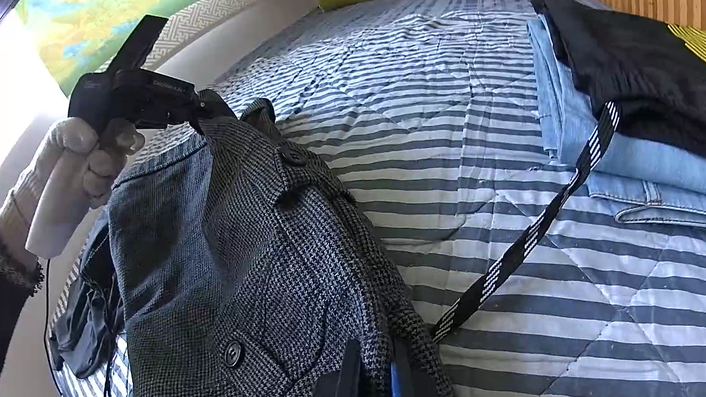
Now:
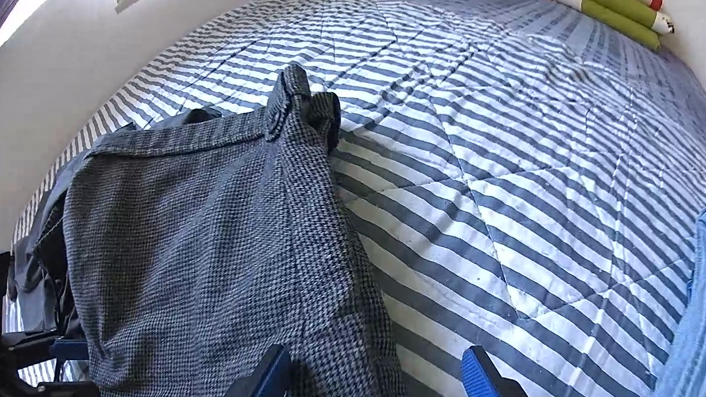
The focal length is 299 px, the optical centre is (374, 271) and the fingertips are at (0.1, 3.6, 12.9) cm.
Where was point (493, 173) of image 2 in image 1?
[374, 91]
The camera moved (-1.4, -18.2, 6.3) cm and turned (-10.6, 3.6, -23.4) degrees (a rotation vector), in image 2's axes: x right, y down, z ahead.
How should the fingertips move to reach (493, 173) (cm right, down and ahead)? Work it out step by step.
In image 1: (374, 91)
Lens distortion: too large to triangulate
Depth ≈ 21.4 cm
Right of the camera ≈ 9.4 cm
Down from the camera ≈ -7.7 cm
From the fingertips = (right, down, depth) - fingertips = (9.4, -7.7, 21.4) - (0.1, 3.6, 12.9) = (9.3, -11.3, 8.5) cm
Between the fingers? no
